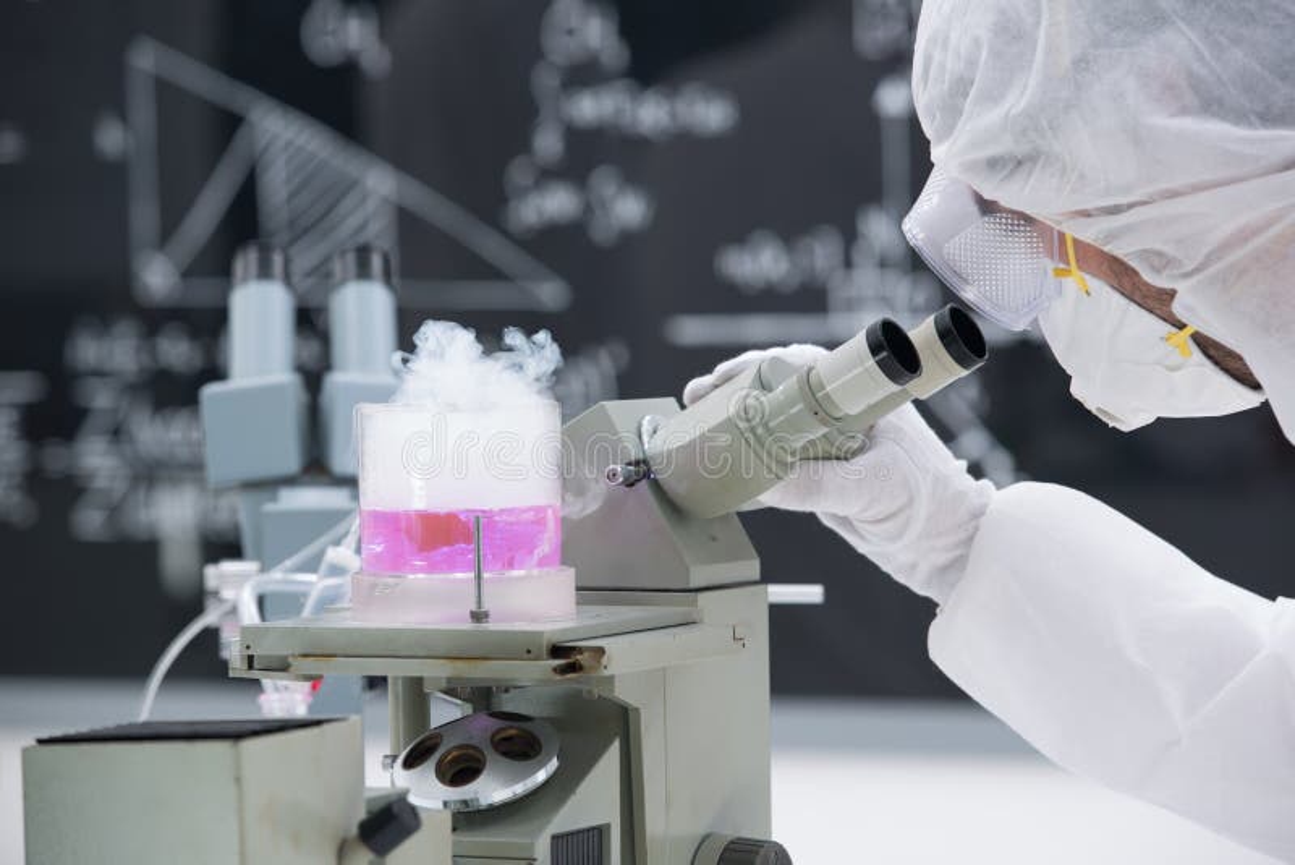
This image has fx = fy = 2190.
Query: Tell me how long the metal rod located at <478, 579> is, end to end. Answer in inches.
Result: 1.8 inches.
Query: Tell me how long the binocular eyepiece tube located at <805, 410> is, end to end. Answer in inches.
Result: 6.4 inches.
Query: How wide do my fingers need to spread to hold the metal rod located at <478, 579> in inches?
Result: 0.2 inches.
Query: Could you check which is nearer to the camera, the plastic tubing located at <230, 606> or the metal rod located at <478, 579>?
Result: The metal rod.
